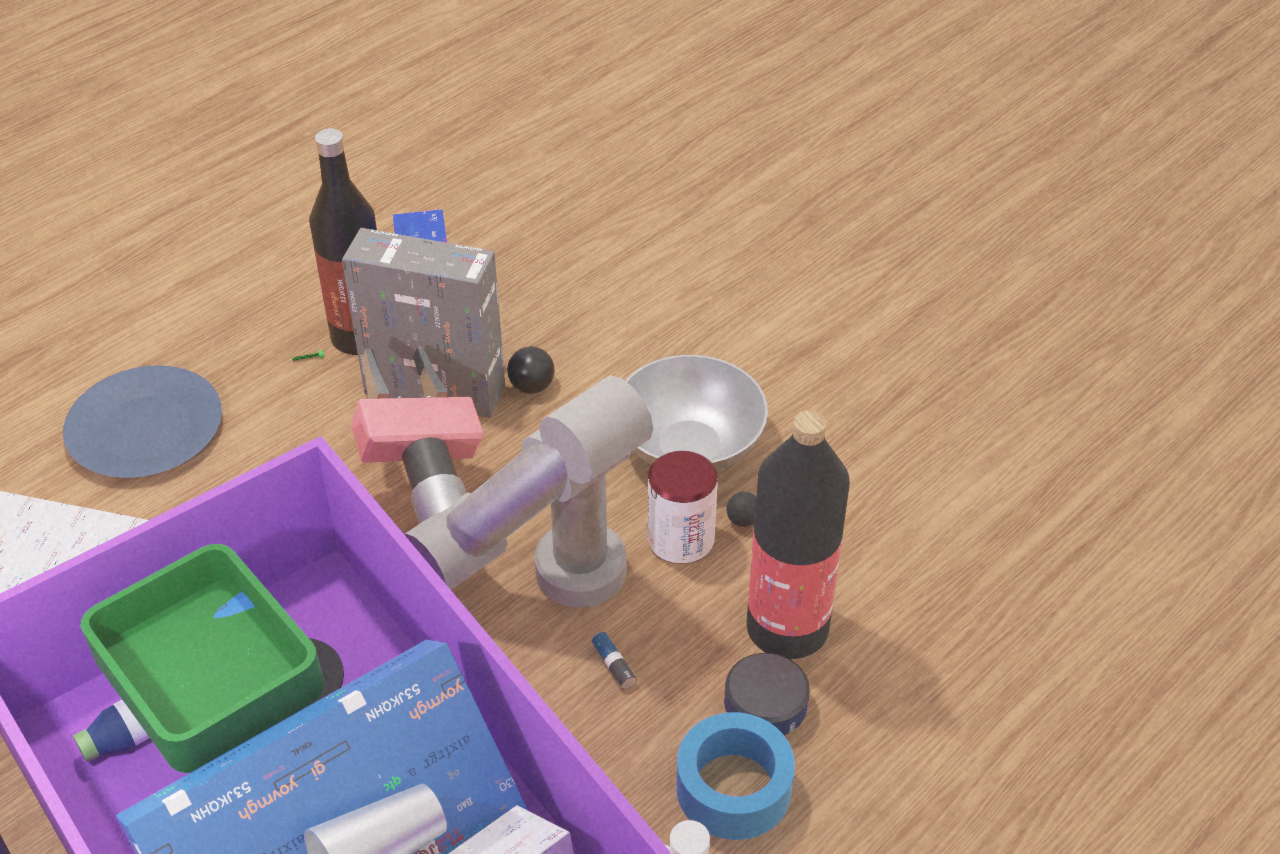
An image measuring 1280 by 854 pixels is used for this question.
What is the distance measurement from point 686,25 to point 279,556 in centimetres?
117.1

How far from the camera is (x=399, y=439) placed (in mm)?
1783

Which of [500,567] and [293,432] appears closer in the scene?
[500,567]

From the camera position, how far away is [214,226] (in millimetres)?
2223

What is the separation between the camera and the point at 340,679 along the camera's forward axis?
5.620 ft

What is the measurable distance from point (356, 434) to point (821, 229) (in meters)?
0.74

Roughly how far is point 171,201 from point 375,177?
27.5 cm

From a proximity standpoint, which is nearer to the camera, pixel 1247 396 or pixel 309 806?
pixel 309 806

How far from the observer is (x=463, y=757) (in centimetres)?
152.6

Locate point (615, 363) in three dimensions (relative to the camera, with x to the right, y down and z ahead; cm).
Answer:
(-3.0, -7.8, 204.4)

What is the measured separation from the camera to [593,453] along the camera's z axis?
157.6 centimetres

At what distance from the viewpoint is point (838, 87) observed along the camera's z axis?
244.4 cm

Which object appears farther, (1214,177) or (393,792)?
(1214,177)

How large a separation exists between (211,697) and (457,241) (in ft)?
2.74

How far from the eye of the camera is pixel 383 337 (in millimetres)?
1926

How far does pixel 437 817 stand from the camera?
146.1 cm

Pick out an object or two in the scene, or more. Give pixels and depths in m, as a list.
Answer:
- battery (614, 660): 1.717 m
- ball (531, 369): 1.967 m

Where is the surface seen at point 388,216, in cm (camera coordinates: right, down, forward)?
(-33.7, -28.2, 223.8)
